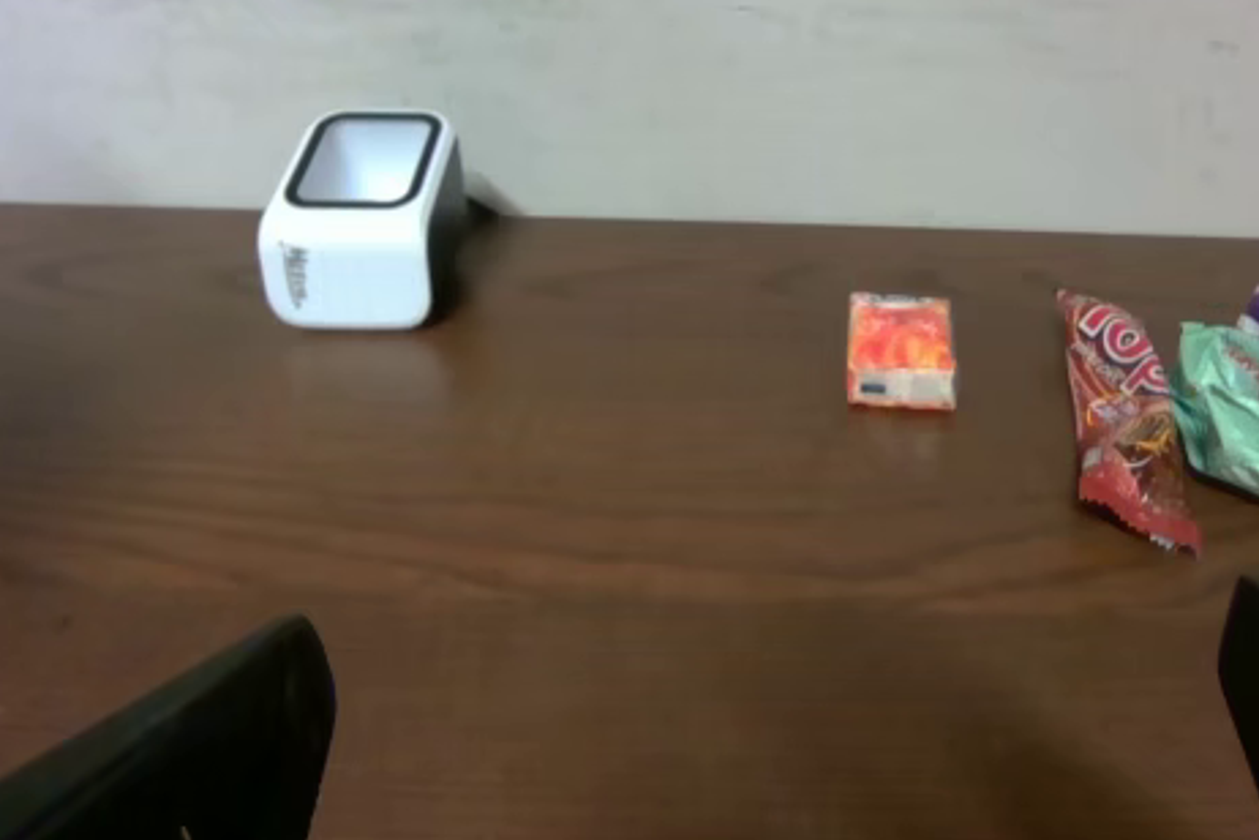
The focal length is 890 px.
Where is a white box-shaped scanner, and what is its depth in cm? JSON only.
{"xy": [369, 208], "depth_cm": 45.4}
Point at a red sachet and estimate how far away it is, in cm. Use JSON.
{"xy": [1126, 429], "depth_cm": 37.6}
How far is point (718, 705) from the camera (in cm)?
28.2
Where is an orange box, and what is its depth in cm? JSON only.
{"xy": [903, 325], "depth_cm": 44.2}
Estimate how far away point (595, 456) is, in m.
0.390
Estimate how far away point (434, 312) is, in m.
0.496
